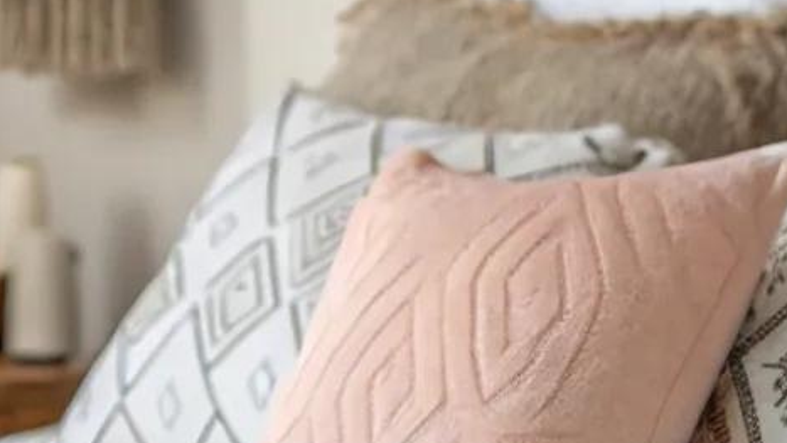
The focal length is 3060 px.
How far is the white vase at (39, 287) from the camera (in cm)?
333.6
